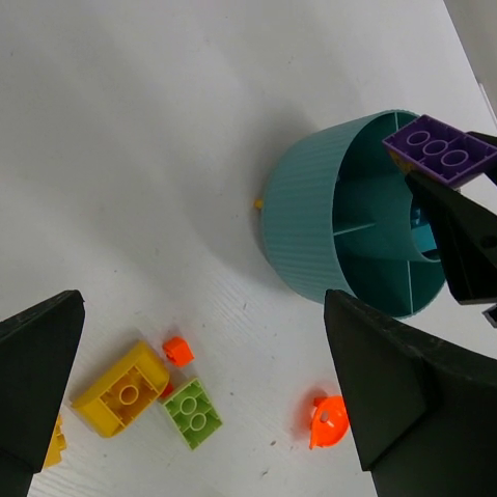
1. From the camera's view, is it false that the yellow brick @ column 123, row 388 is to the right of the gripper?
yes
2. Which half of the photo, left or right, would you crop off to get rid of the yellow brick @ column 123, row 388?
left
